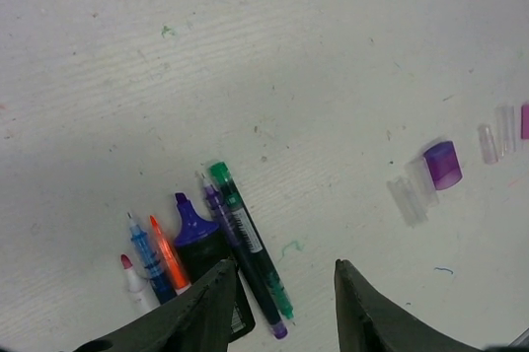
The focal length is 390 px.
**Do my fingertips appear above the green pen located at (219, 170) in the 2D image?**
No.

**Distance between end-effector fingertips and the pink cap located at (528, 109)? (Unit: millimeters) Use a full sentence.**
The distance from the fingertips to the pink cap located at (528, 109) is 298 millimeters.

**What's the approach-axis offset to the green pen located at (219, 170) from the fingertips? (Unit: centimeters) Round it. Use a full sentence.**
The approach depth from the fingertips to the green pen located at (219, 170) is about 8 centimeters.

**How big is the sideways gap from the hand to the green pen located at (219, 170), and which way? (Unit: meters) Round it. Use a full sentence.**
Centering the tool tip on the green pen located at (219, 170) calls for a sideways translation of 0.04 meters left.

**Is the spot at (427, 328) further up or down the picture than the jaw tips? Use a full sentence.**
The spot at (427, 328) is further down in the picture.

